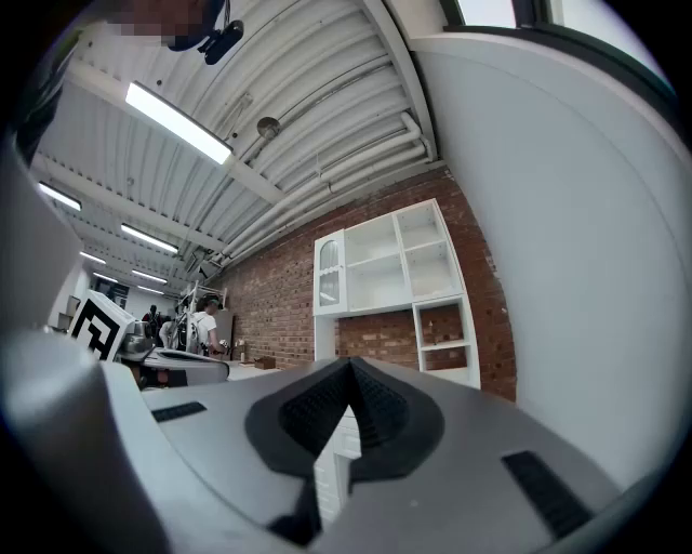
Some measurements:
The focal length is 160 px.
In camera coordinates, the spot at pixel 248,223 has a depth of 2.5 m.
Of the spot at pixel 305,212 and the spot at pixel 334,311, the shallower in depth is the spot at pixel 334,311.
Seen from the camera, the spot at pixel 316,350 lies at a depth of 1.1 m.
